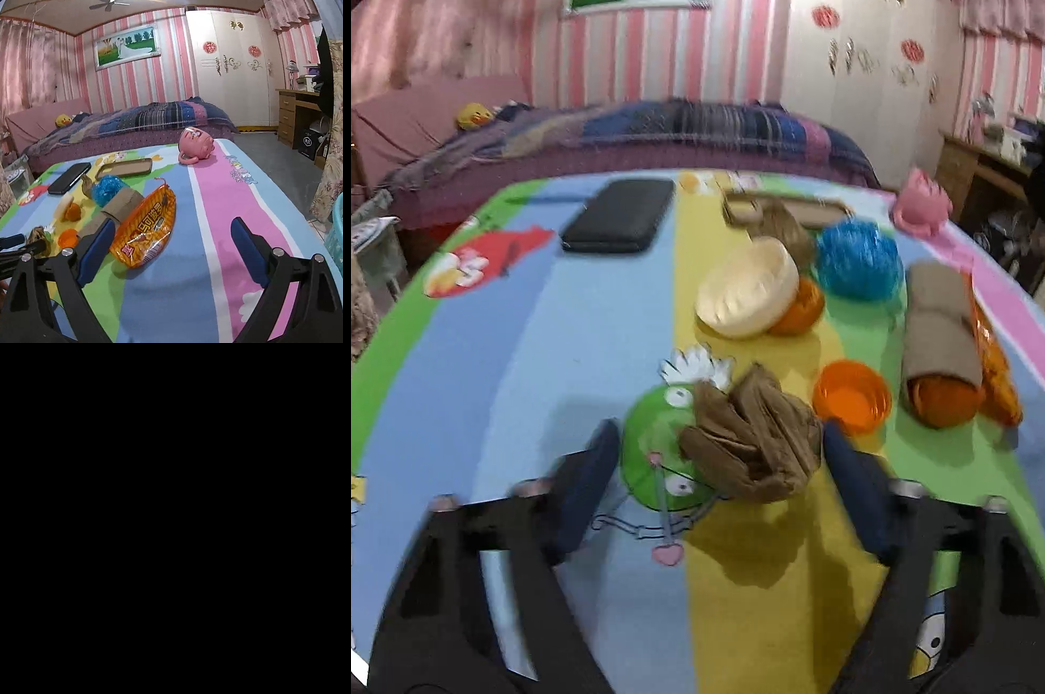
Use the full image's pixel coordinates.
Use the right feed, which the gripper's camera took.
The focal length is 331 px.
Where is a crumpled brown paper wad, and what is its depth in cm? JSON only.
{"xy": [752, 443], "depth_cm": 10.2}
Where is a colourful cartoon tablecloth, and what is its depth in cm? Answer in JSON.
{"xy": [505, 348], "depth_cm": 16.8}
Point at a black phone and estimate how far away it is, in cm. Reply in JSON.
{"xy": [617, 217], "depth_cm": 27.2}
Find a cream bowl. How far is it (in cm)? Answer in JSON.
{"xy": [747, 294], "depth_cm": 18.1}
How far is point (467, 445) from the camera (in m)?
0.120
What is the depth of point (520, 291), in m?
0.207
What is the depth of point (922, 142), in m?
2.015
